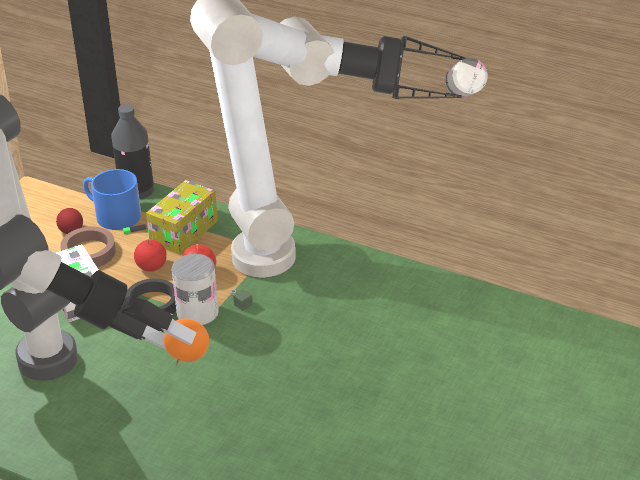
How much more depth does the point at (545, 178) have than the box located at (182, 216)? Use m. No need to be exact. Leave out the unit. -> 1.6
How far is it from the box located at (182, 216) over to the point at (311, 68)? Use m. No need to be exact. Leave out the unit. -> 0.4
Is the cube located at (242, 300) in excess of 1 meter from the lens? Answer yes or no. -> yes
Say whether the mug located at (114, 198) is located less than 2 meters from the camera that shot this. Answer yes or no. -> no
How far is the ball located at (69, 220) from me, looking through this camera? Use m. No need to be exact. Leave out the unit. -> 2.6
